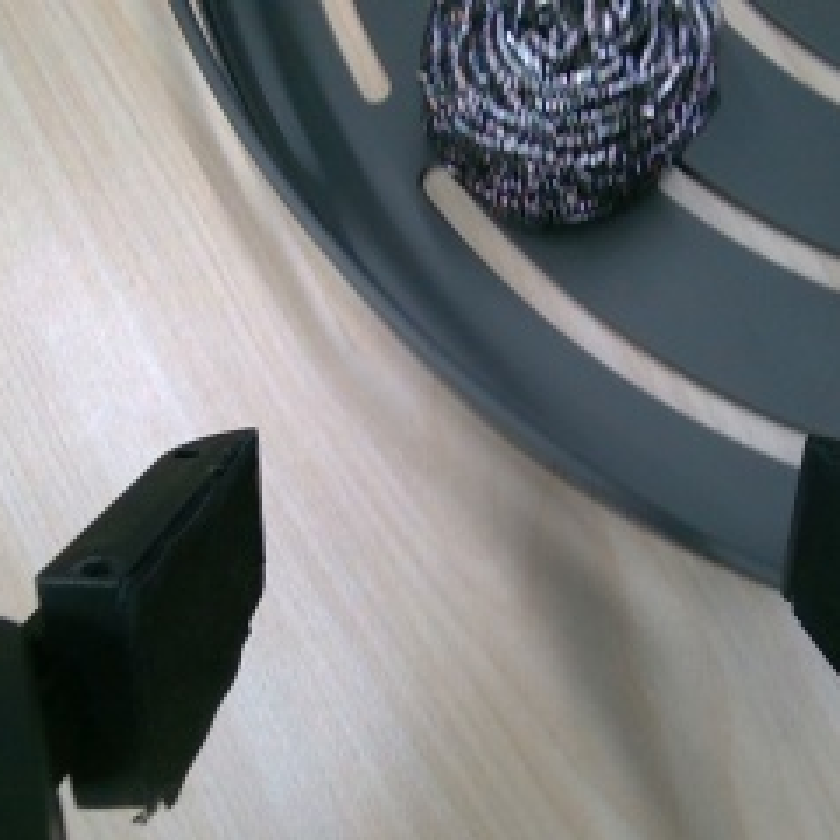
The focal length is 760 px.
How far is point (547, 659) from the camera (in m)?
0.17
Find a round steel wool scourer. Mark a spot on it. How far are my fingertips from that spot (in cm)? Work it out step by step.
Where the fingertips would meet: at (510, 463), depth ≈ 11.2 cm
Round steel wool scourer: at (568, 82), depth ≈ 13.7 cm
Ahead = object depth - fingertip depth = 13.7 - 11.2 = 2.5 cm
Right of the fingertips ≈ 1.3 cm
Down from the fingertips ≈ -6.7 cm
Straight-line distance = sqrt(ahead^2 + right^2 + down^2) = sqrt(2.5^2 + 1.3^2 + (-6.7)^2) = 7.3 cm
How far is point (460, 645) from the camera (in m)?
0.17
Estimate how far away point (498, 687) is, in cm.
16.9
